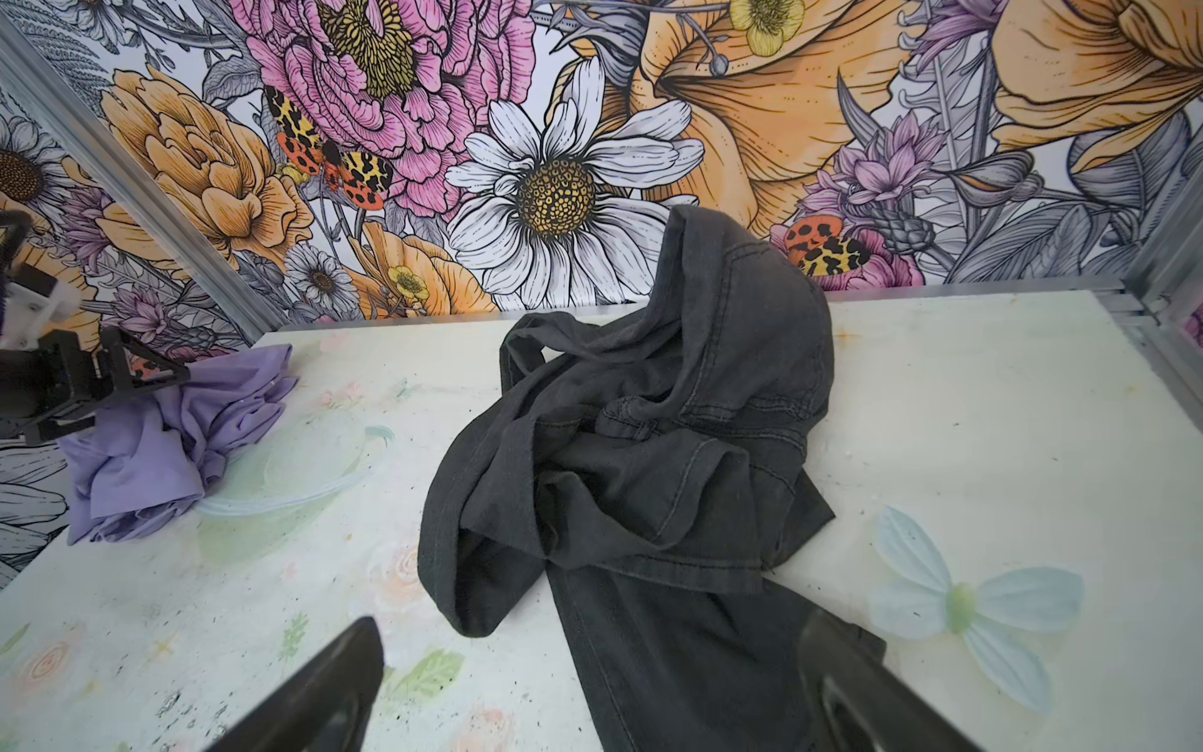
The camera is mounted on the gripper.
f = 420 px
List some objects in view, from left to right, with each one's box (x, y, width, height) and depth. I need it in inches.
purple cloth: [58, 345, 239, 199]; 17.9 in
black denim pants: [419, 207, 414, 545]; 11.1 in

